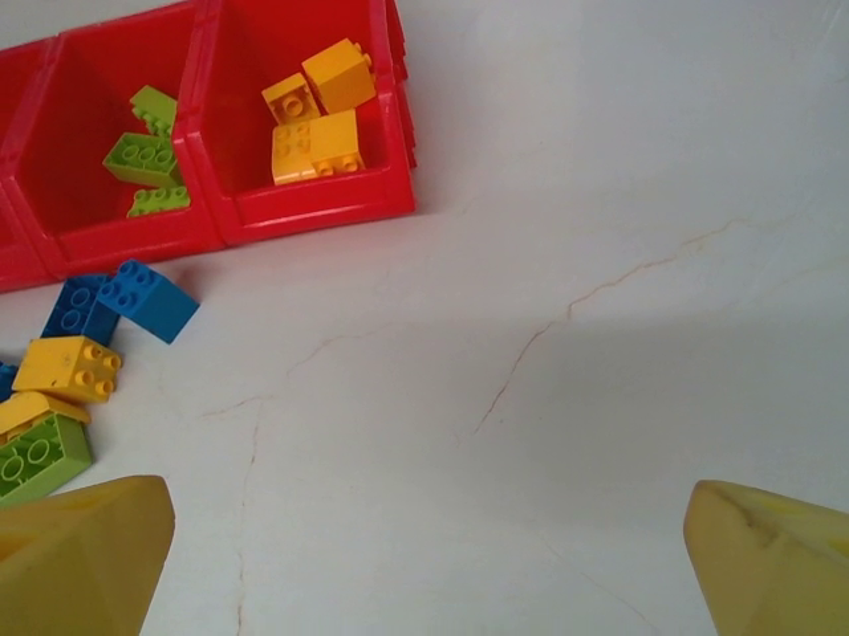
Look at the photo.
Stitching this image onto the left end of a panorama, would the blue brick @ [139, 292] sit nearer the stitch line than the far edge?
no

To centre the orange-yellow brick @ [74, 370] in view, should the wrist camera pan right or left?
left

